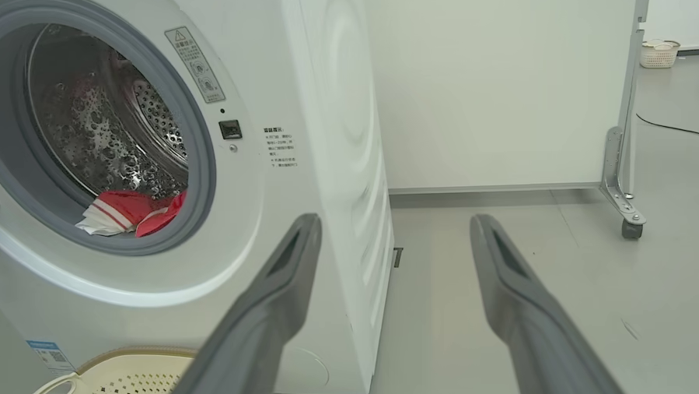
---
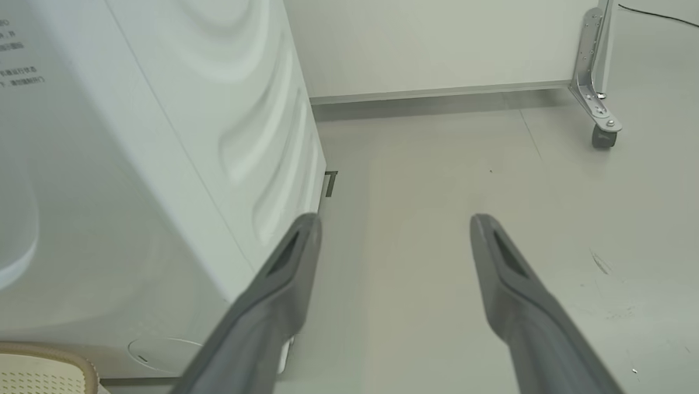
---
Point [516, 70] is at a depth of 839 mm.
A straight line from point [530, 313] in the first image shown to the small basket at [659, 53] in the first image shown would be 3263 mm long.
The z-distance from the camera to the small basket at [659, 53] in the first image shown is 2431 mm.
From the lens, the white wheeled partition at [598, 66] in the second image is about 817 mm away.
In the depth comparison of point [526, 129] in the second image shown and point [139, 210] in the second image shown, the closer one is point [139, 210] in the second image shown.
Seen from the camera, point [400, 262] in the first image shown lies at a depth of 942 mm.
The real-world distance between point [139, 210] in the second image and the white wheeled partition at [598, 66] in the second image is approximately 926 mm.
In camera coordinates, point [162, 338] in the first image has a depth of 596 mm.
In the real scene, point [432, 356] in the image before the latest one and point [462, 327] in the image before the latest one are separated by 93 mm, point to point.
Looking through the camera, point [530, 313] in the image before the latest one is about 76 mm away.
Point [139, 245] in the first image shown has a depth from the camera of 535 mm.
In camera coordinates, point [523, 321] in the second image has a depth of 75 mm.
